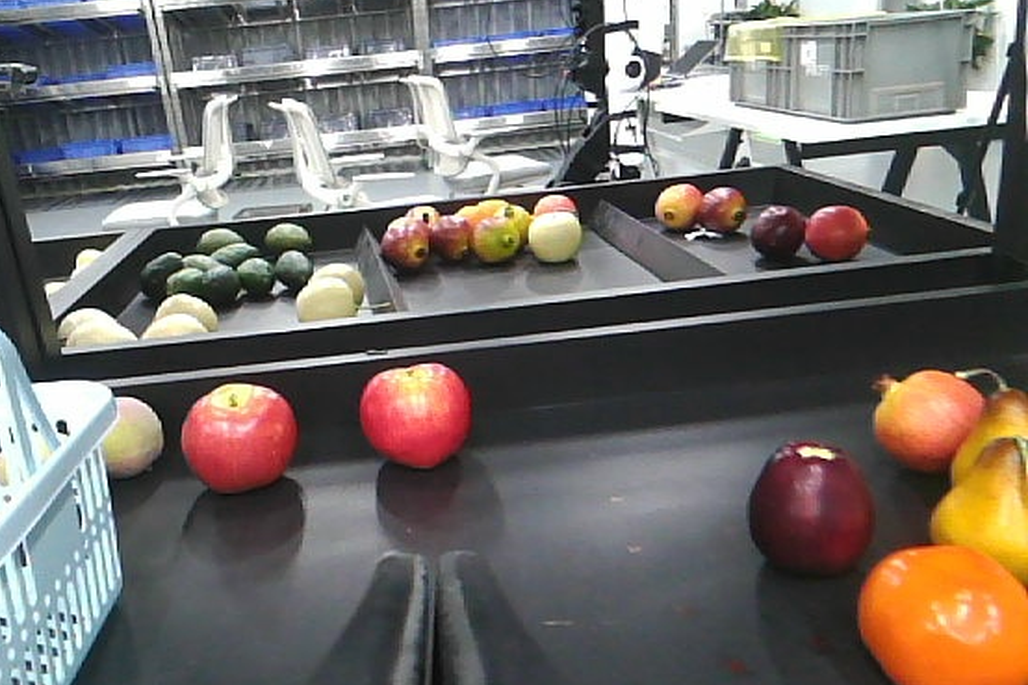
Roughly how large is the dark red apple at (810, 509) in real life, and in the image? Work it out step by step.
Physical size ≈ 8.4 cm
Edge pixels: (810, 442), (810, 574)
Size in the image = 574 − 442 = 132 px
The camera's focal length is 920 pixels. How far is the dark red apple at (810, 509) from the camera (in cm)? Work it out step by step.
Depth = focal length × physical size / size in the image = 920 × 8.4 / 132 = 58.5 cm
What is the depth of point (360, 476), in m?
0.82
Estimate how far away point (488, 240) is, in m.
1.46
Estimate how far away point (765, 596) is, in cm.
58.9
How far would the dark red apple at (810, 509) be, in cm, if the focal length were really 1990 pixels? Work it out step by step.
Depth = focal length × physical size / size in the image = 1990 × 8.4 / 132 = 126.6 cm
